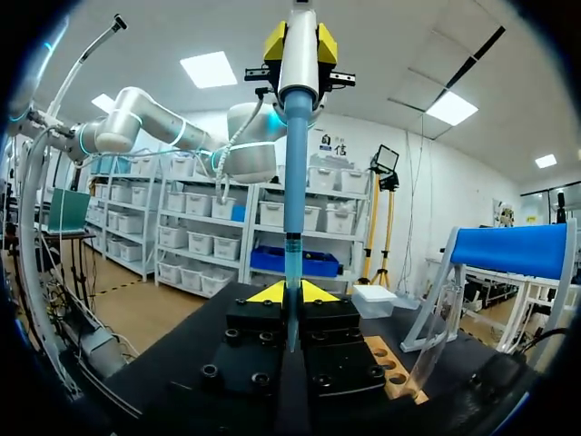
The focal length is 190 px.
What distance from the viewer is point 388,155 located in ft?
5.37

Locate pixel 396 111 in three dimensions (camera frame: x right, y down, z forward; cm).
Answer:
(137.4, -137.6, 205.6)

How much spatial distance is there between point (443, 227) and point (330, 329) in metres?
3.21

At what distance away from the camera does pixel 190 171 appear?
1.96 meters

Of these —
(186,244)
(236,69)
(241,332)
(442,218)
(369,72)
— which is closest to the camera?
(241,332)

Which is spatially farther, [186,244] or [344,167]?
[344,167]

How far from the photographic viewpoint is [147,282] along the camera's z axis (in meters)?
1.79

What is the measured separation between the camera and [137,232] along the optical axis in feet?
7.01

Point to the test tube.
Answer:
(290,320)

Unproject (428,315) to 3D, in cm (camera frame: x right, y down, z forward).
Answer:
(26.3, 20.2, 26.9)

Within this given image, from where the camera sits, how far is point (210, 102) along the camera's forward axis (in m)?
2.33

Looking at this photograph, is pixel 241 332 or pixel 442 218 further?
pixel 442 218

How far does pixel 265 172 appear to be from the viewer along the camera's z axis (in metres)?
0.40

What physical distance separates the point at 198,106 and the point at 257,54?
1.51 meters

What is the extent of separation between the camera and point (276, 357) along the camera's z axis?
0.06 meters

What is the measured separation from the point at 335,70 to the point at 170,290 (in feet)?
10.31

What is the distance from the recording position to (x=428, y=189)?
2369 mm

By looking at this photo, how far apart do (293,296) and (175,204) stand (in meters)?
2.32
